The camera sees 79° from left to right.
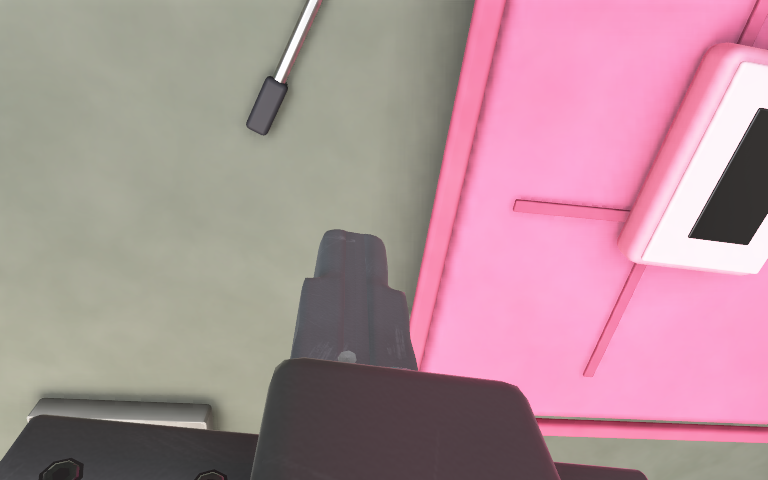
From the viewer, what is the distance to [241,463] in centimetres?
6.5

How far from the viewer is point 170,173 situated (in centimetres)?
30.4

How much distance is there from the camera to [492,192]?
288 mm

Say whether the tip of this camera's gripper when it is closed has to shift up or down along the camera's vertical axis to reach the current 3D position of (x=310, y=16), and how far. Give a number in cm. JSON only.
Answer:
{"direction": "up", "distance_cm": 13.3}

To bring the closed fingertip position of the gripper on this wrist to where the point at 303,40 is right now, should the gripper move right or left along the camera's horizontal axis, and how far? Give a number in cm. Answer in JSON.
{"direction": "left", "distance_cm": 3.3}

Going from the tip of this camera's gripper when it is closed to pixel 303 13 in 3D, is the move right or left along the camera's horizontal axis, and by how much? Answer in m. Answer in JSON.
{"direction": "left", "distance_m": 0.032}

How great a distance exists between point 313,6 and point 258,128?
0.08m

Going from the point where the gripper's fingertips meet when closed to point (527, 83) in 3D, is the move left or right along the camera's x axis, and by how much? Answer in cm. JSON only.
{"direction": "right", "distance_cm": 9.1}

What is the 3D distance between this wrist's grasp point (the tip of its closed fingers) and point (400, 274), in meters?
0.20

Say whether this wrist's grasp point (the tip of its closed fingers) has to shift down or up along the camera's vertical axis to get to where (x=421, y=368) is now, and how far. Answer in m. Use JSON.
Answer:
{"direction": "down", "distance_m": 0.090}

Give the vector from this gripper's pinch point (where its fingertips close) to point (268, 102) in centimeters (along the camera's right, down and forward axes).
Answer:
(-5.6, -9.1, 12.1)

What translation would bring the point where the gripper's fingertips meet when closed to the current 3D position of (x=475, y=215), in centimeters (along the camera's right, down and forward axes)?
(7.0, -2.5, 13.7)

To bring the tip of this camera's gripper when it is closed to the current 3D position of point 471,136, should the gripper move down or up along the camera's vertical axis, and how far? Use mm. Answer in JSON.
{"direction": "up", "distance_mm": 67}

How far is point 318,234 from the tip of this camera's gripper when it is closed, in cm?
18.0

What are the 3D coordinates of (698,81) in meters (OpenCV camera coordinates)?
(0.169, -0.085, 0.252)

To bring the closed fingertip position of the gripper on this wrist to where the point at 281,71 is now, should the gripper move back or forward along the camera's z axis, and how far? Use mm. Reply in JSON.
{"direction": "forward", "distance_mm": 115}

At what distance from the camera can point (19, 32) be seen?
0.849 ft

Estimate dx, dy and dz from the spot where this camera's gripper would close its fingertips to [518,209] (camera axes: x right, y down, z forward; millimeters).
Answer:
(96, -28, 134)
